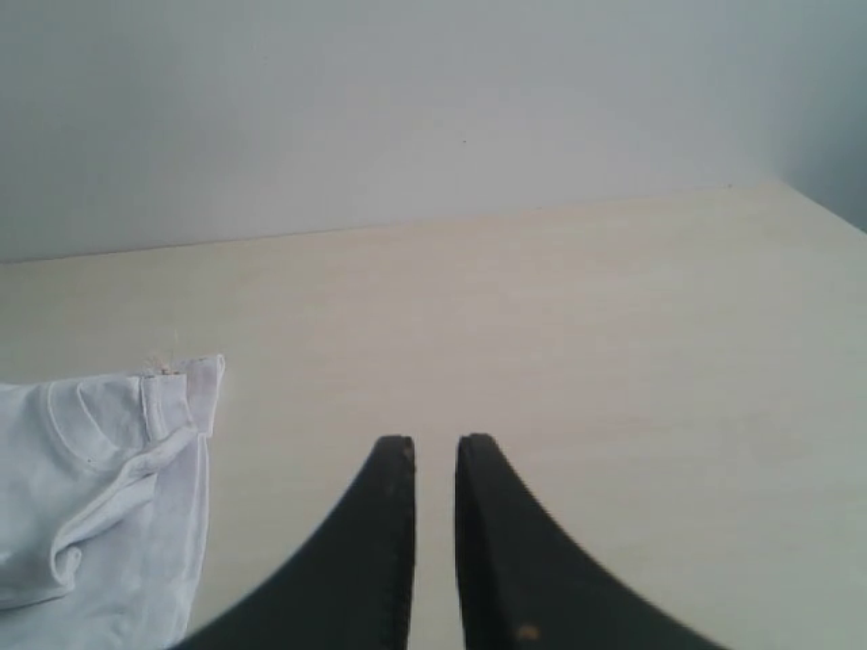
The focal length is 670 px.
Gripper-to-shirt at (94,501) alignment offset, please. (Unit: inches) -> left by 6.4 inches, down by 5.2 inches
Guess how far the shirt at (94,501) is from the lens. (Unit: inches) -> 12.8 inches
